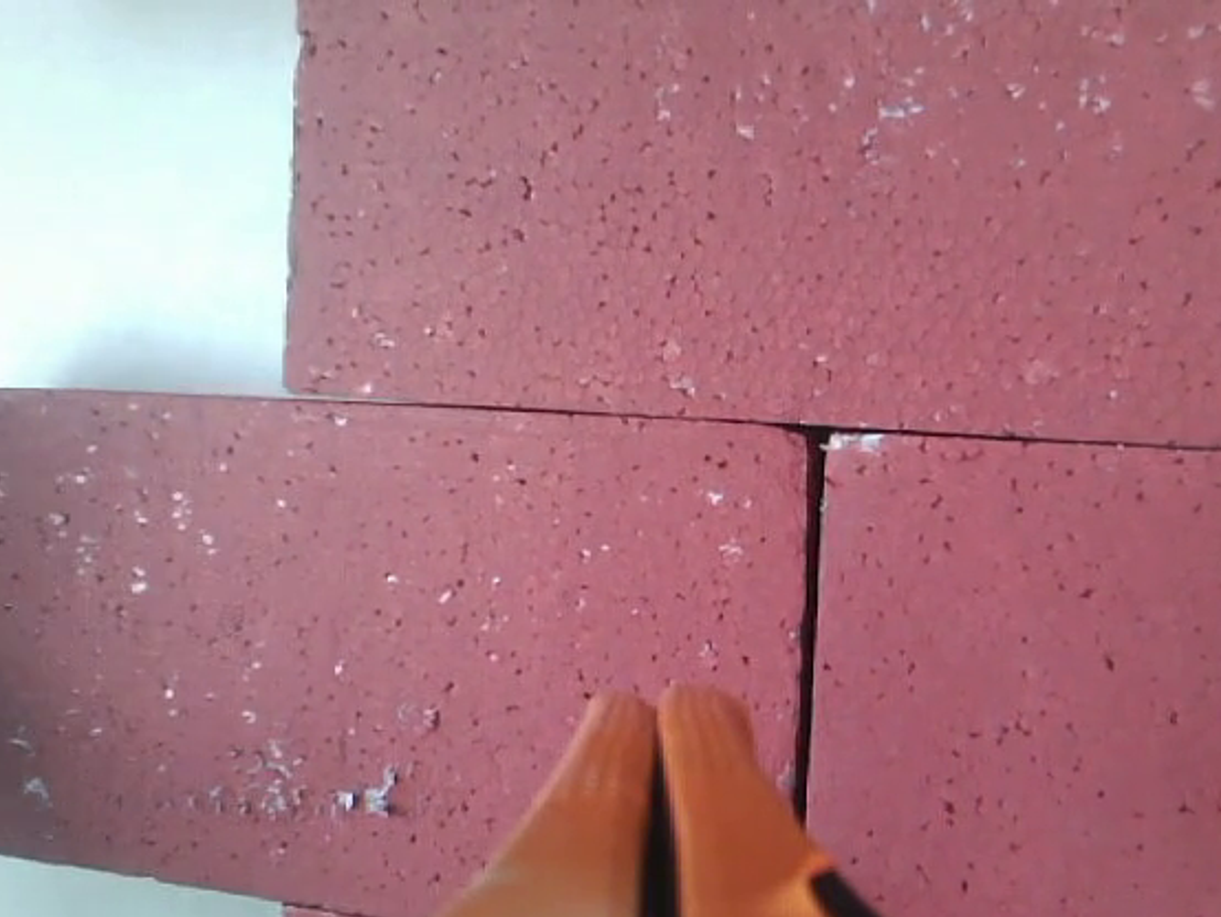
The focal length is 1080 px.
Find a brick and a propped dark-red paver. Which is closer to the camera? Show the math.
Brick: at (1094, 721), depth ~ 21.4 cm
Propped dark-red paver: at (289, 644), depth ~ 26.1 cm
Depths: 21.4 < 26.1
Closer to the camera: brick
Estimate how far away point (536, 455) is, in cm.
24.2
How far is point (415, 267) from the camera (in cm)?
24.7
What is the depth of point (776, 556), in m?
0.229
